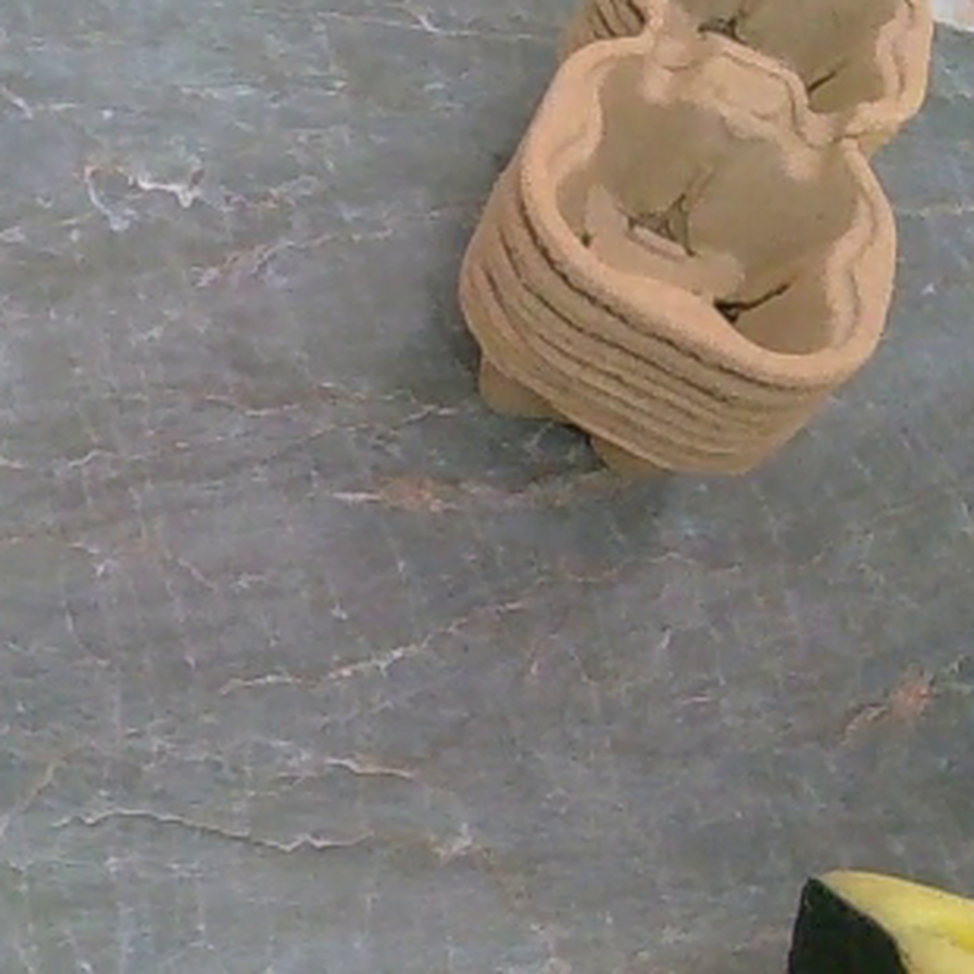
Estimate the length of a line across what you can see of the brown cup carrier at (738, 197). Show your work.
True size ≈ 10.6 cm
Endpoints: (541, 104), (891, 269)
Apparent size = √((891 - 541)² + (269 - 104)²) = 387 px
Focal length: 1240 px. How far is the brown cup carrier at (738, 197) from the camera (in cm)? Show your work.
Distance from the camera = focal length × true size / apparent size = 1240 × 10.6 / 387 = 34.0 cm
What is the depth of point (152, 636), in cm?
32.5
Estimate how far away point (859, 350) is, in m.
0.316
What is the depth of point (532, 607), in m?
0.358
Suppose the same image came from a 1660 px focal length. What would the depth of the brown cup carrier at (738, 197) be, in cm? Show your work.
Distance from the camera = focal length × true size / apparent size = 1660 × 10.6 / 387 = 45.5 cm
